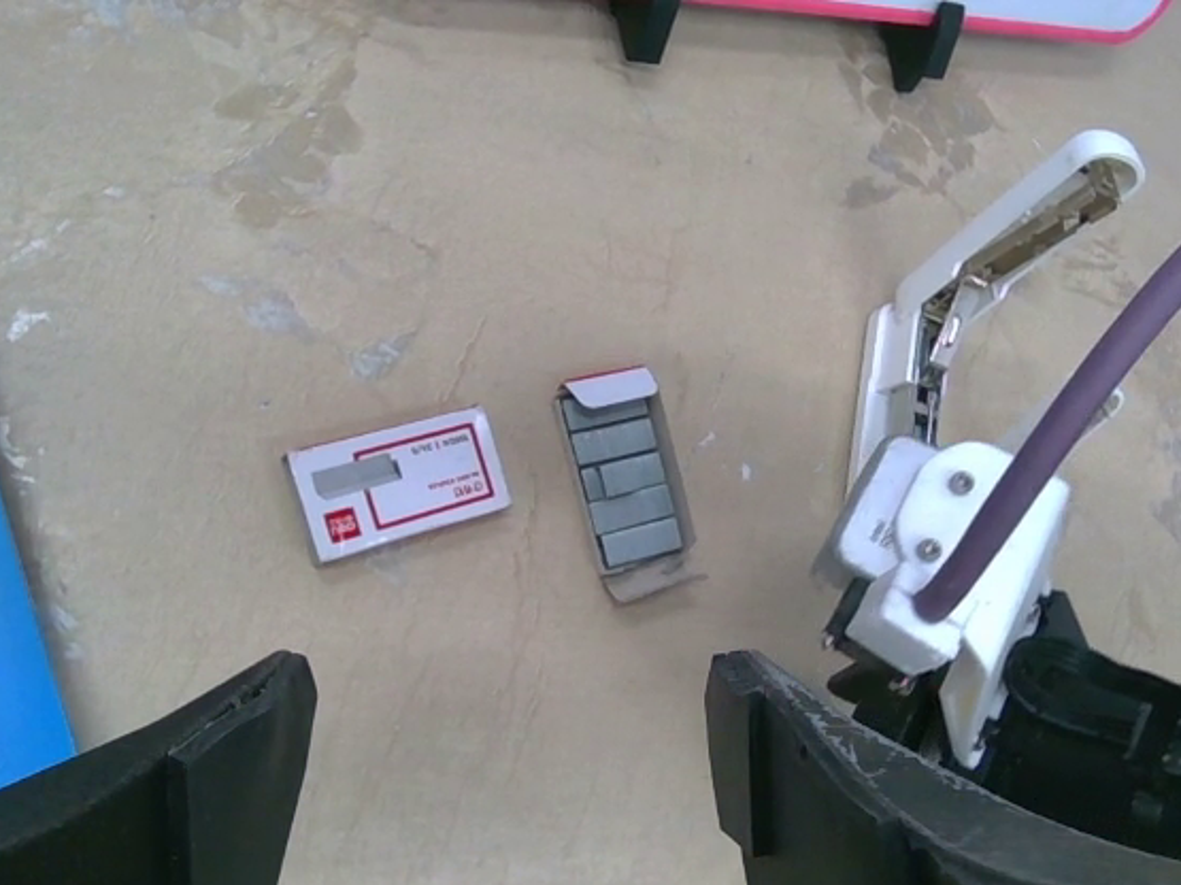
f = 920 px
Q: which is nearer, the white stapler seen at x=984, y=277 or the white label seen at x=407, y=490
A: The white label.
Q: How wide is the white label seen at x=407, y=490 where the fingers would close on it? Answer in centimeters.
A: 3.6cm.
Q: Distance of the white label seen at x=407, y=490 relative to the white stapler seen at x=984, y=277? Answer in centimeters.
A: 24.6cm.
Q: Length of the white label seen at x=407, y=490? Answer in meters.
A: 0.068m.
